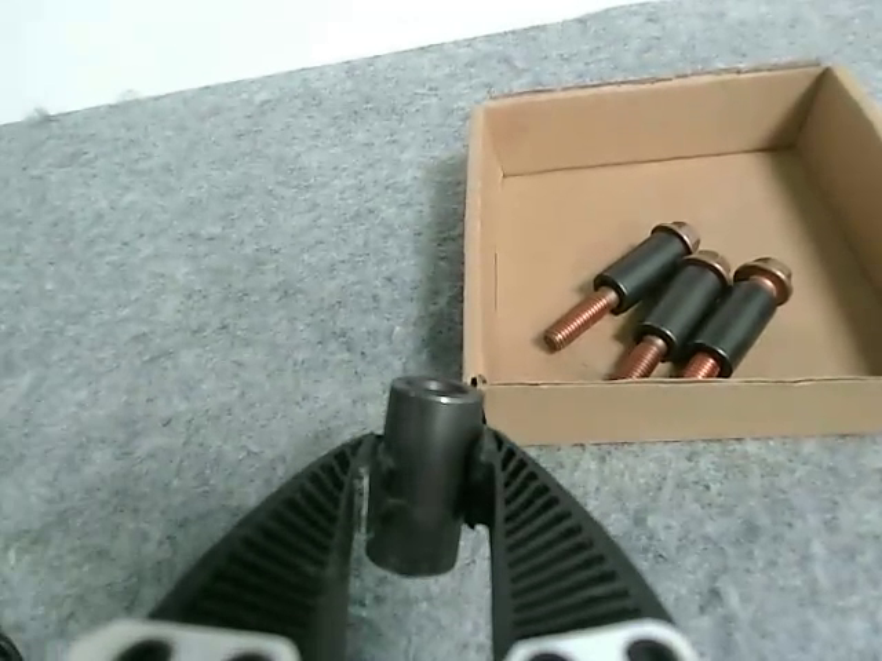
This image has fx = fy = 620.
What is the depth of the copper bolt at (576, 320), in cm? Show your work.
Real size ≈ 3.2 cm
Edge pixels: (547, 343), (614, 292)
Size in the image = √((614 − 547)² + (343 − 292)²) = 84 px
Depth = focal length × real size ÷ size in the image = 620 × 3.2 ÷ 84 = 23.6 cm
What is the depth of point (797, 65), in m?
0.264
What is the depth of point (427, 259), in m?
0.278
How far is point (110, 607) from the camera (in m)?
0.196
